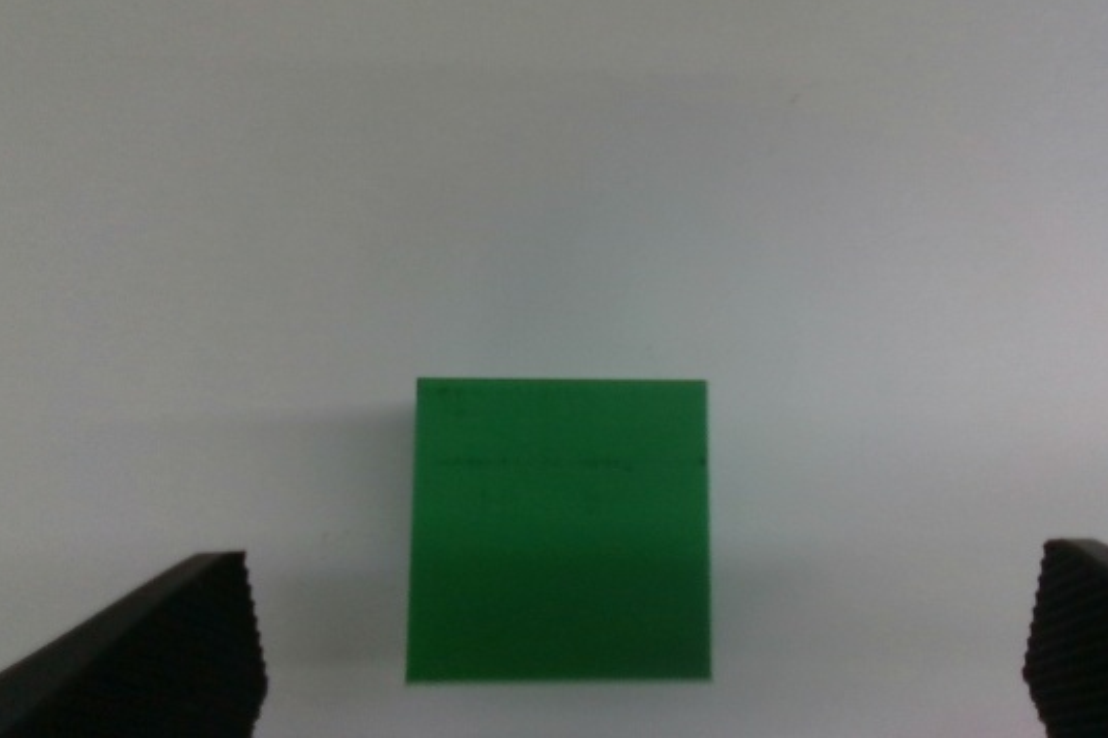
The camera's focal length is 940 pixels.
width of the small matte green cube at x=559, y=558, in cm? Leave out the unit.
4.5

